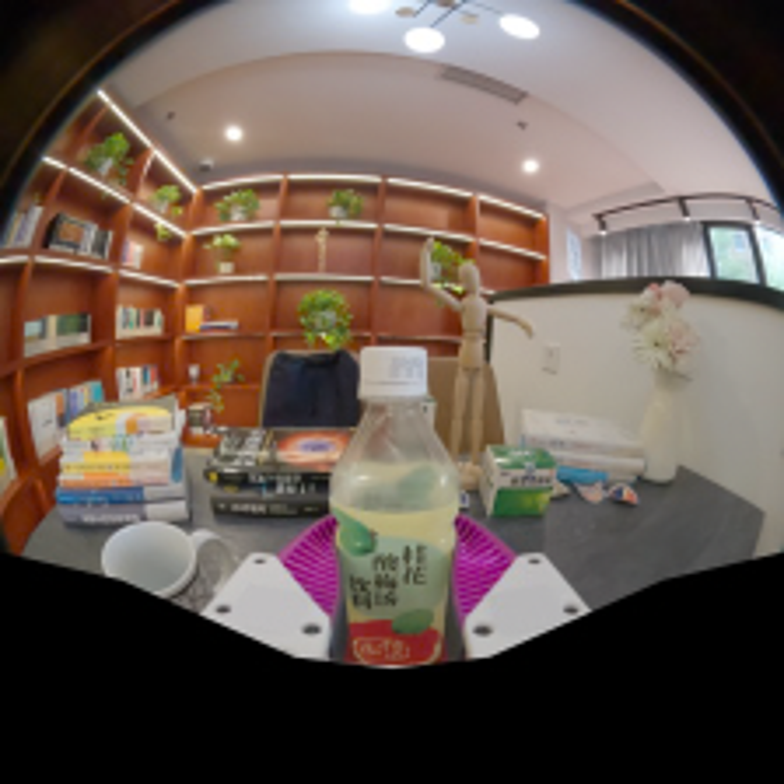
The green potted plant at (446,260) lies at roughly 2195 mm from the camera.
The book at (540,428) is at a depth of 479 mm.
